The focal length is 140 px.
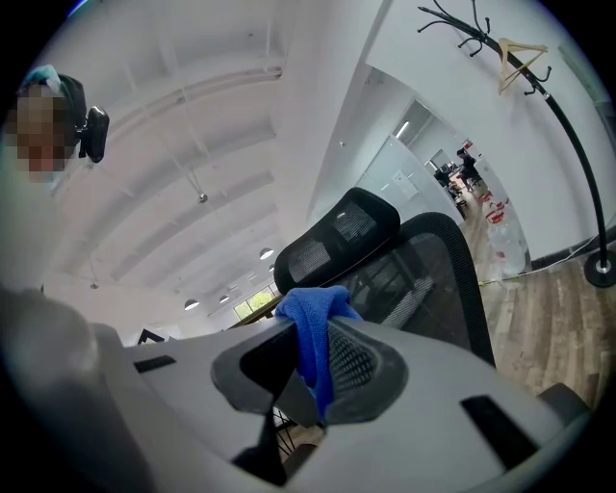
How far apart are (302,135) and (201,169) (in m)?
2.034

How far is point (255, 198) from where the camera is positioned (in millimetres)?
3960

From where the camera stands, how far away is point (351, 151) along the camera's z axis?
120.82 inches

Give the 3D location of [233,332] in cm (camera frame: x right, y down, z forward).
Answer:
(-4.3, 4.8, 6.8)

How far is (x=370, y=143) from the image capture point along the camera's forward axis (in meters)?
2.921

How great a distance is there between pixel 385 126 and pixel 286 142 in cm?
210.9

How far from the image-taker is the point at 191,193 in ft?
8.335

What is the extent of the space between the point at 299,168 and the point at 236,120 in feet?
4.708

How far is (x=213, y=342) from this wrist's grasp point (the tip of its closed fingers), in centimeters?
6.6

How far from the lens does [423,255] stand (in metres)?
0.271

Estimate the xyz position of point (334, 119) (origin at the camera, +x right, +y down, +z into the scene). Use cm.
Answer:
(25.7, -140.4, 132.0)

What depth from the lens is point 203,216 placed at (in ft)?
10.582

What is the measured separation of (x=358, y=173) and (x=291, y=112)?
2.651 m

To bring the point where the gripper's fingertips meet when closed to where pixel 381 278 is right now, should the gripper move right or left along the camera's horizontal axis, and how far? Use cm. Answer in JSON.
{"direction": "right", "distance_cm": 17.2}

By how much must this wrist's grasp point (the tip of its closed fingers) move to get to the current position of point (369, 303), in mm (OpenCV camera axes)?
(149, 90, 226)

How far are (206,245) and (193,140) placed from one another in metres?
3.211

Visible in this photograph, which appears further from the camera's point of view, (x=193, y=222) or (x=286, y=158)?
(x=193, y=222)

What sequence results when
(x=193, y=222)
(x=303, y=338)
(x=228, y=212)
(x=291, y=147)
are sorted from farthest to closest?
(x=228, y=212)
(x=193, y=222)
(x=291, y=147)
(x=303, y=338)

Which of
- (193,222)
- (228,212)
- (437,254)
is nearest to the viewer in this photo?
(437,254)

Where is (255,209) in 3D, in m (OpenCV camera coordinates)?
(-1.733, -1.128, 4.293)

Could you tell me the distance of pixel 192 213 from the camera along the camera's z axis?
9.623 feet

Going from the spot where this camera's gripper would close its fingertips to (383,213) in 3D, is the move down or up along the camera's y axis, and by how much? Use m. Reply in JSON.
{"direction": "up", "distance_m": 0.116}

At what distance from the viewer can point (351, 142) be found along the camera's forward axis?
9.270 ft

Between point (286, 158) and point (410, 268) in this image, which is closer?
point (410, 268)

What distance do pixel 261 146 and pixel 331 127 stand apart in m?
1.990

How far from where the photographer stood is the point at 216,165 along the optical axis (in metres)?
2.374

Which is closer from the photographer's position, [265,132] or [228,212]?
[265,132]
